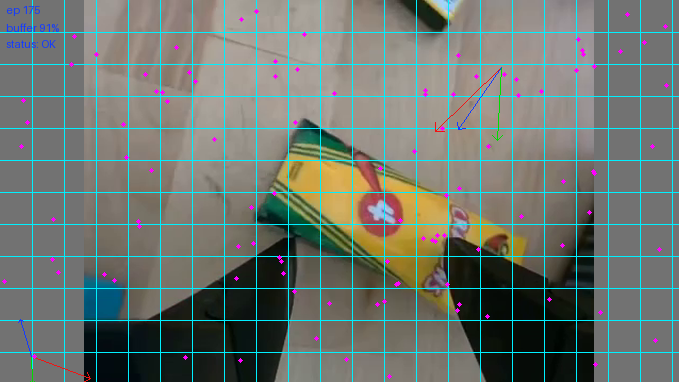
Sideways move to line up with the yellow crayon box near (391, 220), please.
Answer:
Right: 6 mm.
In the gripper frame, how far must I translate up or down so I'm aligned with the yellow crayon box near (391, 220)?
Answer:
Up: 8 mm.
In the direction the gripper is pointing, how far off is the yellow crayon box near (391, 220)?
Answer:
5 mm.
